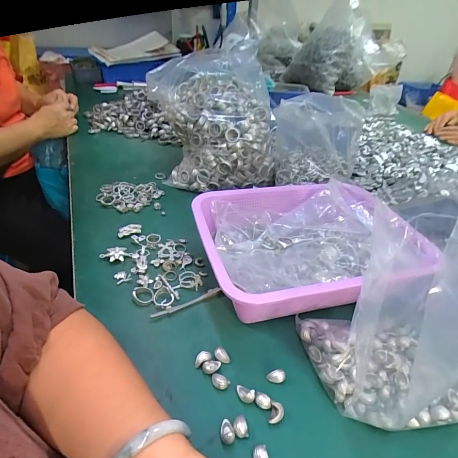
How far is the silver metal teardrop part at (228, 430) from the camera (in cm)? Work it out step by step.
Opposite edges: (224, 418), (229, 445)
Physical span ≈ 2.5 cm
Apparent span = √((229 − 224)² + (445 − 418)²) = 27 px
Focal length ≈ 320 px
Distance from the camera = focal length × physical span ÷ apparent span = 320 × 2.5 ÷ 27 = 29.6 cm
